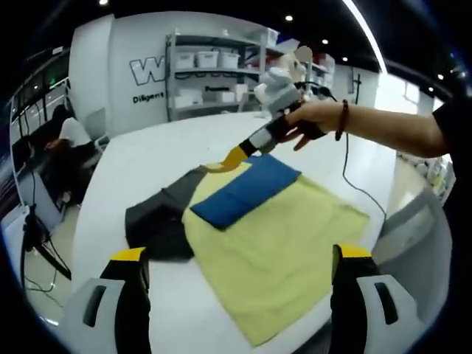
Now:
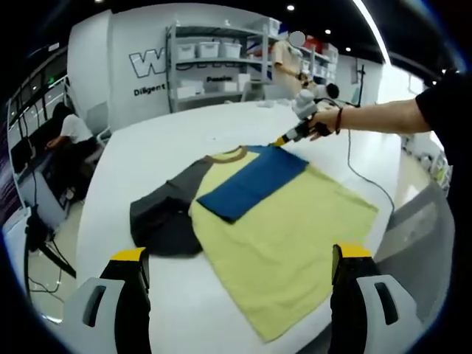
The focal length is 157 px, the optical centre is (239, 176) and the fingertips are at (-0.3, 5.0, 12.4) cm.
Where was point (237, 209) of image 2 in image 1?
[228, 218]
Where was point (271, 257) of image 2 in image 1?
[261, 265]
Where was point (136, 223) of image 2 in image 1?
[130, 228]
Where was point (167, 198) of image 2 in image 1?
[162, 206]
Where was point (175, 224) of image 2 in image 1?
[169, 231]
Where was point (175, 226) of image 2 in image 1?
[168, 232]
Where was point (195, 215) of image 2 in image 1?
[188, 223]
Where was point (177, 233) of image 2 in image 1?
[170, 239]
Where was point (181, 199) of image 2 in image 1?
[175, 207]
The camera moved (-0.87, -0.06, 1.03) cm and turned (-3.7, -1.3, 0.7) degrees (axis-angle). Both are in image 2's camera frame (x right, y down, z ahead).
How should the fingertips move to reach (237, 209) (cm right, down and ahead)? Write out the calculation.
In image 1: (228, 218)
Lens distortion: small
With the camera's turn undone = (228, 218) rotated by (3.7, 1.3, -0.7) degrees = (232, 207)
Disparity in x = 232 - 237 = -5 px, too small to triangulate
Depth by eye ≈ 29.2 cm
Right of the camera = (x - centre x) × depth / focal length = (237 - 239) × 29.2 / 157 = -0.4 cm
Down from the camera = (y - centre y) × depth / focal length = (209 - 176) × 29.2 / 157 = 6.1 cm
Offset = (right, down, depth) - fingertips = (-0.4, 6.1, 29.2) - (-0.3, 5.0, 12.4) = (-0.1, 1.1, 16.8) cm
Between the fingers? no
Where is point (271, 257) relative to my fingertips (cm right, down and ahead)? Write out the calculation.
In image 1: (261, 265)
Lens distortion: too large to triangulate
Depth by eye ≈ 21.5 cm
Right of the camera ≈ 5.0 cm
Down from the camera ≈ 12.4 cm
Offset = (right, down, depth) - fingertips = (5.0, 12.4, 21.5) - (-0.3, 5.0, 12.4) = (5.3, 7.4, 9.1) cm
Between the fingers? no
